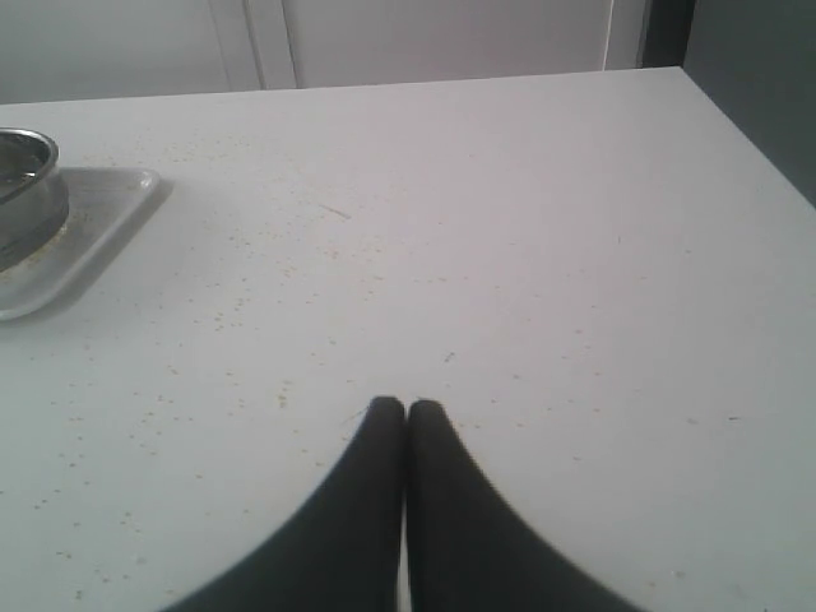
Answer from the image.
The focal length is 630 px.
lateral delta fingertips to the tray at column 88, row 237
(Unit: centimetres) 23.2 left
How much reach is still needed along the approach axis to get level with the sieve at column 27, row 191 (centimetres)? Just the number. 32.9
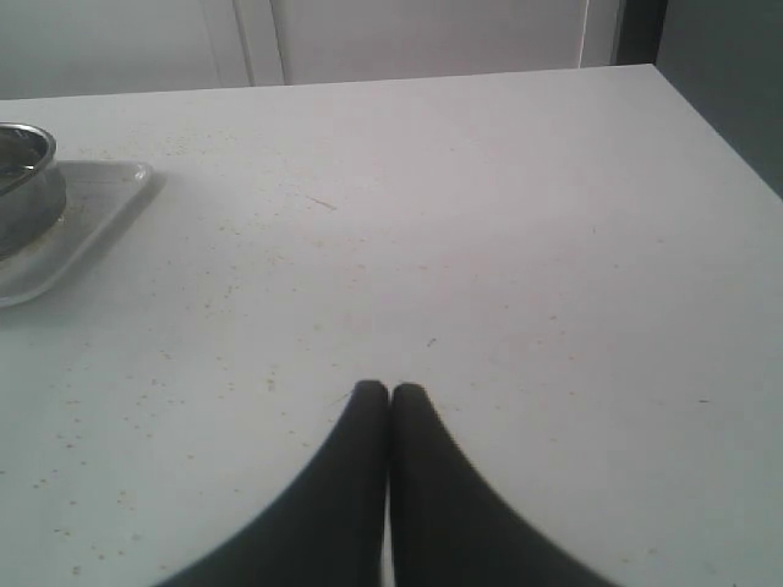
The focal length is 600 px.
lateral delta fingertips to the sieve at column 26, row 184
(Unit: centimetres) 25.5 left
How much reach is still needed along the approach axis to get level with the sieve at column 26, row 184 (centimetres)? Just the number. 32.9
